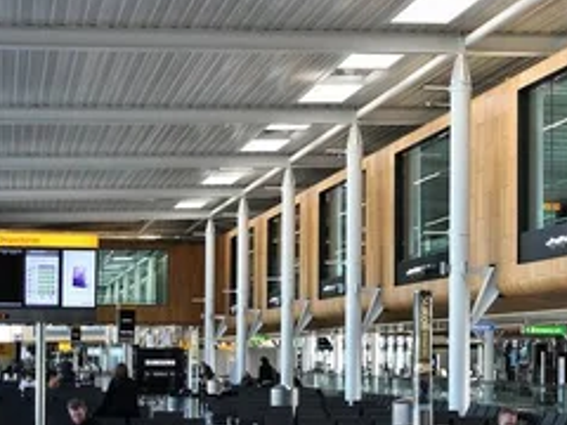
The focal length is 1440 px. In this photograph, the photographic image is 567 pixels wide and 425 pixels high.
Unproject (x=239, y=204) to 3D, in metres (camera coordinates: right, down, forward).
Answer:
(-1.64, -0.30, 54.61)

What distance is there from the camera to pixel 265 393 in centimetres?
3408

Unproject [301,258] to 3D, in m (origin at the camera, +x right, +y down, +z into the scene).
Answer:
(0.63, 1.62, 50.81)

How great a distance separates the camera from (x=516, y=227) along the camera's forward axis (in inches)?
1098

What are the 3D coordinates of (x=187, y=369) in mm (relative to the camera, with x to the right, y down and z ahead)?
(-3404, 5587, 51263)

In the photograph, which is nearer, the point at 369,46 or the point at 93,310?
the point at 93,310

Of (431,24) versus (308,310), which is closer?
(431,24)

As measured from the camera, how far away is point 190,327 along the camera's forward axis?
7747 cm

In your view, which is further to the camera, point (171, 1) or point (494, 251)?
point (494, 251)

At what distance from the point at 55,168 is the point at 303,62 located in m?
17.9

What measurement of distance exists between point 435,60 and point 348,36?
3.51 meters

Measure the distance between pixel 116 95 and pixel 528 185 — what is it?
10.3 metres

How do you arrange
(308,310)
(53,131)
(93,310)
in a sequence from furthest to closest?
(308,310) > (53,131) > (93,310)

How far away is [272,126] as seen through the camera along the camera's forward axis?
36588 millimetres

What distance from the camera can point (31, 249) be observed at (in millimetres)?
20629

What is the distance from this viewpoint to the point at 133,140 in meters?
40.1

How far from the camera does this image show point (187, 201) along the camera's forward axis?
57.1m

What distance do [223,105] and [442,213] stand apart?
5795 millimetres

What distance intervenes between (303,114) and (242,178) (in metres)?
14.1

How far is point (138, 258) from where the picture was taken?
3022 inches

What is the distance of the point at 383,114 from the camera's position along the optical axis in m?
35.4

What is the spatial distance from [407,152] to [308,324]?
14.8 meters

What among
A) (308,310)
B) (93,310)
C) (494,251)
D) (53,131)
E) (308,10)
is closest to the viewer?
(93,310)
